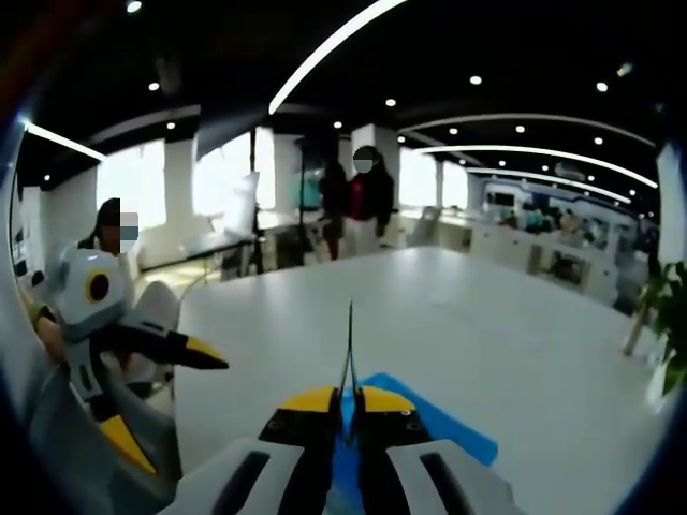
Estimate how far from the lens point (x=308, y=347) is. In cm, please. 38.0 cm
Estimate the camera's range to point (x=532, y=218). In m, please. 3.339 m
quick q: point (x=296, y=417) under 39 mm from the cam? no
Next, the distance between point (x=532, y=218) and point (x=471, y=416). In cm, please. 495.6 cm
